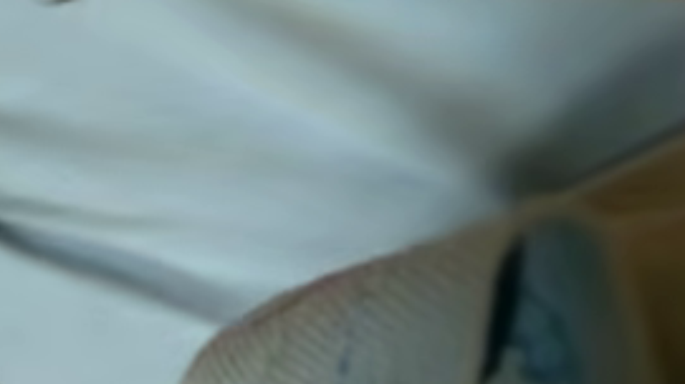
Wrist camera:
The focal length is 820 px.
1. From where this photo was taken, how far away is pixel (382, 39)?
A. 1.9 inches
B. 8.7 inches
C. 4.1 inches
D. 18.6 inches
B
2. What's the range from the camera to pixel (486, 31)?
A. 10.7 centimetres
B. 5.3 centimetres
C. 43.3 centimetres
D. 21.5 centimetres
D
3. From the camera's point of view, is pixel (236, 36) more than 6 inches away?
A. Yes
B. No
A
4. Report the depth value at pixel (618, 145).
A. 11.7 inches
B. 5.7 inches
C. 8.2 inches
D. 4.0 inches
C
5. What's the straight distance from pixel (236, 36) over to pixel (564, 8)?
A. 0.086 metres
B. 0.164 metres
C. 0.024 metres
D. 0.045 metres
A
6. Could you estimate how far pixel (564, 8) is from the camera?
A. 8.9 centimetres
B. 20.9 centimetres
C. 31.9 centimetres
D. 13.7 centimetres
B
